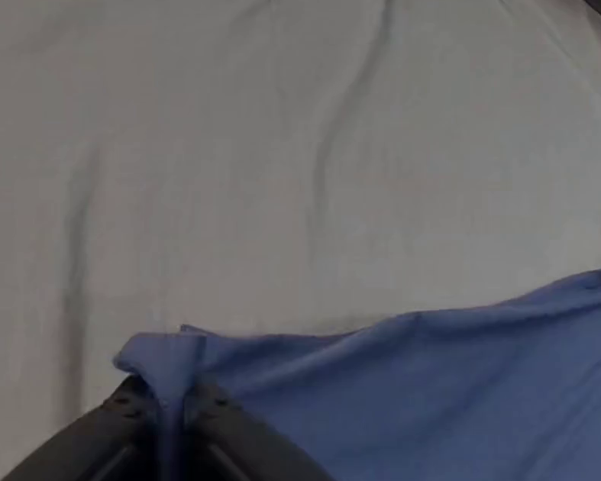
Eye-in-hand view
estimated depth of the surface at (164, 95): 305 millimeters
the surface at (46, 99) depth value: 273 millimeters
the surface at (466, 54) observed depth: 468 millimeters
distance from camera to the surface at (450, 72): 431 millimeters
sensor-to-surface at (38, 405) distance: 174 millimeters
